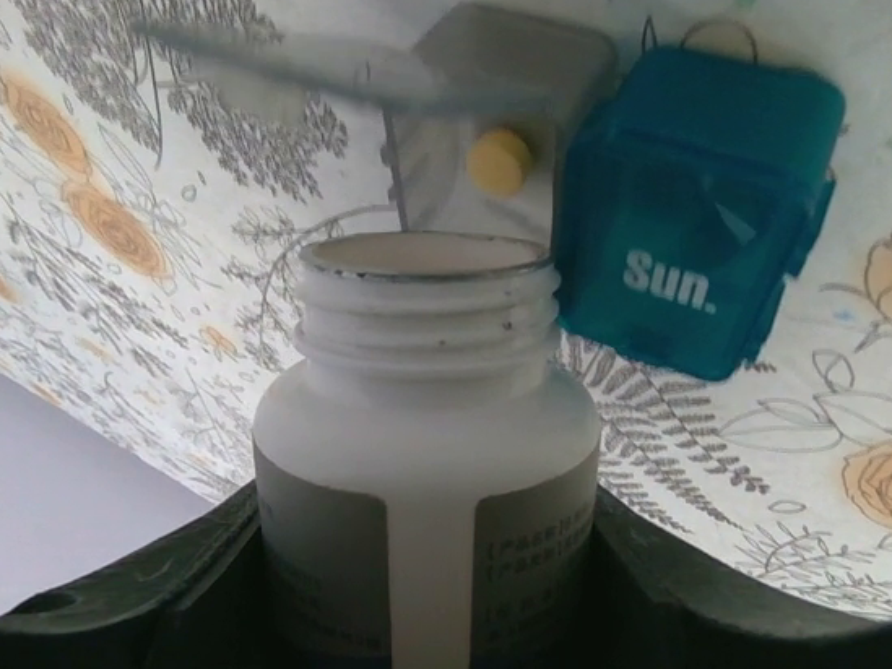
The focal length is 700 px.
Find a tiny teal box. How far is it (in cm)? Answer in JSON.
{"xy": [696, 179], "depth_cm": 7.9}
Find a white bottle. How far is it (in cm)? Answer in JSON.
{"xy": [428, 426], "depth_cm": 8.2}
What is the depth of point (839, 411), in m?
0.129
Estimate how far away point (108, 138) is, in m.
0.183
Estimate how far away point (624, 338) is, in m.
0.105
